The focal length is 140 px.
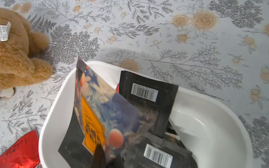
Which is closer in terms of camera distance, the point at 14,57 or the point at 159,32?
the point at 14,57

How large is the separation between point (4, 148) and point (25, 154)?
7.5 centimetres

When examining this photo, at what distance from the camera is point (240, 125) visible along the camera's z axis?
0.188 m

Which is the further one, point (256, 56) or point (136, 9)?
point (136, 9)

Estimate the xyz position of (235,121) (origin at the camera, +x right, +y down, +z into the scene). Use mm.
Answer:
(108, 37, 189)

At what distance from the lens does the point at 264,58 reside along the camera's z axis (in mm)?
274

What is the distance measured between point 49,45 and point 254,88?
39.8 centimetres

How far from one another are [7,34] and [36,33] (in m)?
0.102

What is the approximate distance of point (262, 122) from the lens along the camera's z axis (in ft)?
0.820

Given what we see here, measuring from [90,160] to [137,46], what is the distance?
20.7 centimetres

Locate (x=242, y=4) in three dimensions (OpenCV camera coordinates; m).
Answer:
(0.197, -0.140, 0.303)

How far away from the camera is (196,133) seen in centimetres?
24.5

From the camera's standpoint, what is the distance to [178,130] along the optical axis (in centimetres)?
24.7

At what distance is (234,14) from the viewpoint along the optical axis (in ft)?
0.979

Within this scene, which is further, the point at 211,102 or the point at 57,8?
the point at 57,8

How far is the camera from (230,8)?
0.303 meters

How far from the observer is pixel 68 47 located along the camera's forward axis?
0.308 meters
